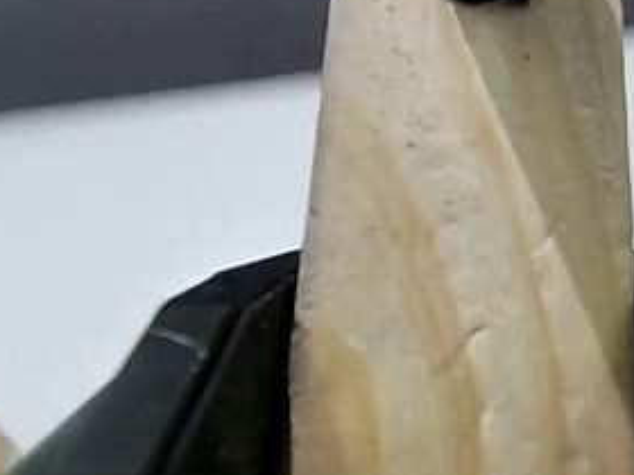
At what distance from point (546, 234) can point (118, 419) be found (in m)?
0.05

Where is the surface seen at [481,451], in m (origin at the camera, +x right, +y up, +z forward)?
(0.019, -0.025, 0.077)

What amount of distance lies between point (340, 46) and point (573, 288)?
4.6 cm

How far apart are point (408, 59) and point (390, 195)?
1.9 cm

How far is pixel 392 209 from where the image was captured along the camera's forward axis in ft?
0.29

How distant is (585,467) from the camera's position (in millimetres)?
76

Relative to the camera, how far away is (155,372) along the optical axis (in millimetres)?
76

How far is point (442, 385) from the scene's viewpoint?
0.263 feet

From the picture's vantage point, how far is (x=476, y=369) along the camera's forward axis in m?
0.08

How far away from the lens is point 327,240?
9.0 cm

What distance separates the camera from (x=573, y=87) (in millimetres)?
88

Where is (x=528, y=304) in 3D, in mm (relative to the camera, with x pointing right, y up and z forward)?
(26, -8, 81)

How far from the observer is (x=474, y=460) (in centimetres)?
7.7

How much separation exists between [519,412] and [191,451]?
36 mm

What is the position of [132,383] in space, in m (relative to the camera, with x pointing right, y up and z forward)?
(-0.018, -0.014, 0.074)

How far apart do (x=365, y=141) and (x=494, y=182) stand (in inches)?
0.71

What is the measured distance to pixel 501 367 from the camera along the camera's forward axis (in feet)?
0.26
